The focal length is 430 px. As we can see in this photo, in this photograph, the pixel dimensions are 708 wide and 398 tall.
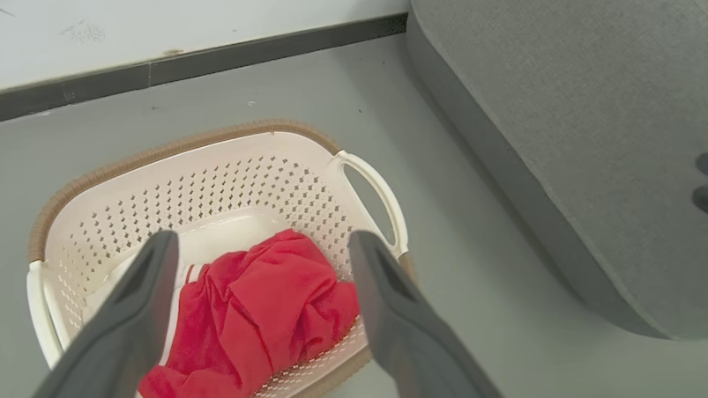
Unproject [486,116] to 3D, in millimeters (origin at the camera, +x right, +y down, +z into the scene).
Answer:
(166, -105, 589)

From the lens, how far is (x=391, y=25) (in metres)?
0.710

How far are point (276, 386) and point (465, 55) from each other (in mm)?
446

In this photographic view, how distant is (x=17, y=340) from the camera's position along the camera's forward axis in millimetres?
345

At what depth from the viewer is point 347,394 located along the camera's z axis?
1.520 feet

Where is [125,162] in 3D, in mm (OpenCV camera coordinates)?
(-176, -28, 311)

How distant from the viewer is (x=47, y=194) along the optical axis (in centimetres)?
40.5

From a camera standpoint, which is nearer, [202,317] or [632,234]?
[202,317]

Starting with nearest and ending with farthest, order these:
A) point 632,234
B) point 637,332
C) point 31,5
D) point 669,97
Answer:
1. point 31,5
2. point 669,97
3. point 632,234
4. point 637,332

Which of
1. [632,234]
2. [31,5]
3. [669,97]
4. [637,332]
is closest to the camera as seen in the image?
[31,5]

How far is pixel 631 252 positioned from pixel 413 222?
232mm

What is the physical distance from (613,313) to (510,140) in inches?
9.70

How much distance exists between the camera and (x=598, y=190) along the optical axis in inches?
20.17

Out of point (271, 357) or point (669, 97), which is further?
point (669, 97)

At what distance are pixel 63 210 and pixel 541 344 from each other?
22.45 inches

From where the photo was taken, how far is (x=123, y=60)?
0.455 m

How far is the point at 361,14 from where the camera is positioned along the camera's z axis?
642 millimetres

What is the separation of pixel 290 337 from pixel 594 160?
36.8 cm

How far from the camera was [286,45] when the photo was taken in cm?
60.0

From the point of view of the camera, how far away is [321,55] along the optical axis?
0.653 m

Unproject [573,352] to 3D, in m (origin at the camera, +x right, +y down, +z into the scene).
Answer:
(0.277, 0.197, 0.612)

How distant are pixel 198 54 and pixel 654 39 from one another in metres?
0.473

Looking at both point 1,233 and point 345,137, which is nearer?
point 1,233
